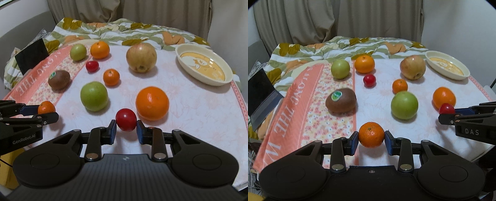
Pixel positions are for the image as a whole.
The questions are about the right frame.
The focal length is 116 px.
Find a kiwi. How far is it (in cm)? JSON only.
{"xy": [341, 103], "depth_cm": 20.7}
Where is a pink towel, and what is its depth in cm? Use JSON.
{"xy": [286, 111], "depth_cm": 20.7}
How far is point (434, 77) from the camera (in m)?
0.325
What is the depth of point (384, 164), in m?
0.163
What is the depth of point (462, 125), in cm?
10.7
